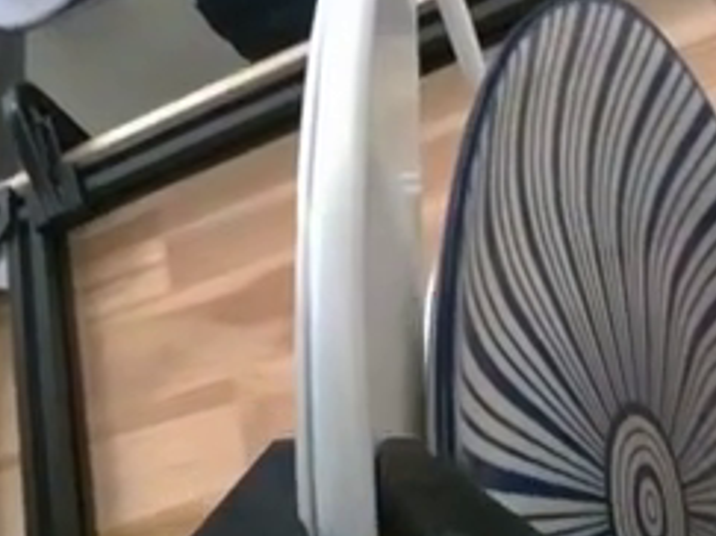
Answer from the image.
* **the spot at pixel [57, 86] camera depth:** 167.0 cm
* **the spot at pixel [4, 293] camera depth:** 40.8 cm
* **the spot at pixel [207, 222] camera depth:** 39.7 cm
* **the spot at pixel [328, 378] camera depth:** 8.9 cm
